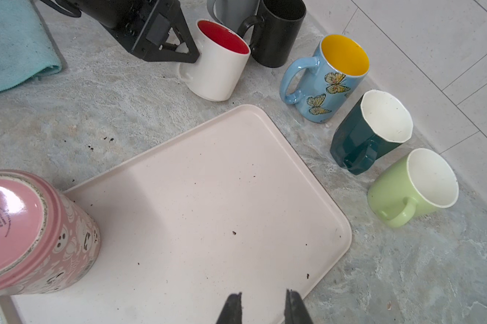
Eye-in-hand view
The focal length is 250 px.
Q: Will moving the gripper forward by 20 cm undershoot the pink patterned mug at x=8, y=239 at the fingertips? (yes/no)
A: No
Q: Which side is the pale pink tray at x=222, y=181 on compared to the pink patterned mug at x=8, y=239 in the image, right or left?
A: right
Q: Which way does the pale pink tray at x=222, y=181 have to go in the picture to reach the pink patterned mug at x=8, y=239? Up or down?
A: down
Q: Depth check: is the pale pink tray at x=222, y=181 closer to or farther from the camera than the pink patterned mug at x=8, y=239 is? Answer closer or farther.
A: farther
